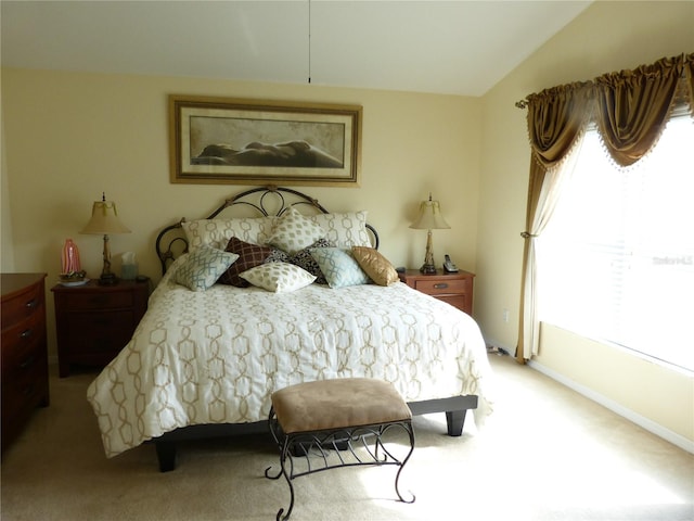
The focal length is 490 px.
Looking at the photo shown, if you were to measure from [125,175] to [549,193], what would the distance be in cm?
336

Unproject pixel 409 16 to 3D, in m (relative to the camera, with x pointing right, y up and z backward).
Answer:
(0.44, 1.73, -3.48)

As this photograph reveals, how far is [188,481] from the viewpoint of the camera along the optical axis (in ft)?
7.71

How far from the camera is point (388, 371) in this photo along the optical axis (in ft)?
8.45

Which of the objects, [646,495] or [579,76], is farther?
[579,76]

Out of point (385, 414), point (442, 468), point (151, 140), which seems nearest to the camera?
point (385, 414)

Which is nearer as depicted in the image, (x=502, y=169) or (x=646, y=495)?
(x=646, y=495)

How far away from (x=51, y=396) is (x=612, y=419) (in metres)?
3.65

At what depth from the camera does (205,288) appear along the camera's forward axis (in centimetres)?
325

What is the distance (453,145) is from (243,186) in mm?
2035

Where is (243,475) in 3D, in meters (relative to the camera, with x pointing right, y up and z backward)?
(-0.51, -1.05, -2.40)

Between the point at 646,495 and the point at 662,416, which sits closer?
the point at 646,495

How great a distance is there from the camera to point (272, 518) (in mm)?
2092

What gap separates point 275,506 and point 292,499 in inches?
8.6

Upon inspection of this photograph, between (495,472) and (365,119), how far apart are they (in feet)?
10.4

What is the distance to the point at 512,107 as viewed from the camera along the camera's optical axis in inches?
166

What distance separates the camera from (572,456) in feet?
8.58

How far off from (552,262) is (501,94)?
1.61 meters

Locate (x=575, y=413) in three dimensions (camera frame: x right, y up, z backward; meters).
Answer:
(1.46, -0.98, -3.15)

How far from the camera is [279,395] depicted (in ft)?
7.13

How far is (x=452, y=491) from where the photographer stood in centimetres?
229

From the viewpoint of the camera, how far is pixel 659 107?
2.63m

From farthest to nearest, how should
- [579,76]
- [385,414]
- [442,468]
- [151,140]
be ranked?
[151,140] > [579,76] > [442,468] > [385,414]
